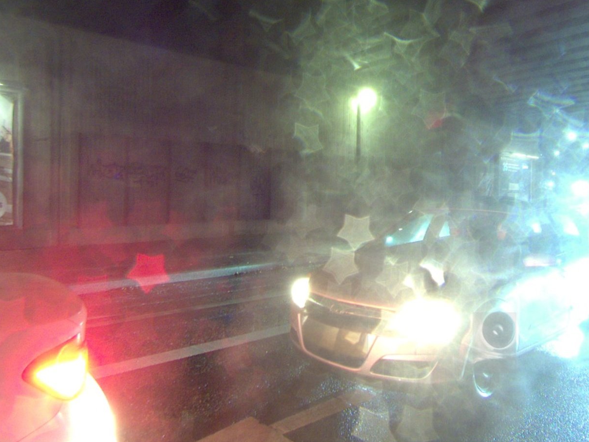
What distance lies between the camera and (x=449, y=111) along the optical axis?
21.8 metres

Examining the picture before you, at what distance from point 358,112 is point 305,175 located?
129 inches

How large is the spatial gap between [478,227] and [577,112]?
800 inches

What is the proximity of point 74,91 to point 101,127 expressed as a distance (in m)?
0.91

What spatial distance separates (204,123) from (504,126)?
17040 millimetres

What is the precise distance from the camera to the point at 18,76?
963cm

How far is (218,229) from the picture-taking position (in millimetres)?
12990

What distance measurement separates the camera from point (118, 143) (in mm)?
11066

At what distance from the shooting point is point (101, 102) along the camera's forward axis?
10.8 m

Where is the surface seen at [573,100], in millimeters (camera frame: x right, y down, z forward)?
(11758, -4885, 19989)

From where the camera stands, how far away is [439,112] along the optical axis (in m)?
19.8

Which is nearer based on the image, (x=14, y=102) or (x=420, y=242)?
(x=420, y=242)

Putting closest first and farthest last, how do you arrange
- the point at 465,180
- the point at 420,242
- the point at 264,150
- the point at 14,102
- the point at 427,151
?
the point at 420,242 → the point at 14,102 → the point at 264,150 → the point at 427,151 → the point at 465,180

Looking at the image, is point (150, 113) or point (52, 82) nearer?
point (52, 82)

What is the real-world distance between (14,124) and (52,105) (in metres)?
0.85

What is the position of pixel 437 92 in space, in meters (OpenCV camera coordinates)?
(5.62, -4.86, 18.73)

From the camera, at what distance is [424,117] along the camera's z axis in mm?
19070

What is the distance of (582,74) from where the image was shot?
15.6 metres

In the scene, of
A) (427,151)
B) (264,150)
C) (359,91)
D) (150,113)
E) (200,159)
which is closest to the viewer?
(150,113)

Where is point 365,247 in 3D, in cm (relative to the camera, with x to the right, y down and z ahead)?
(71, 25, 487)

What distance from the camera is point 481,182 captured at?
2232 centimetres

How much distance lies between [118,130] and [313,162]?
625cm
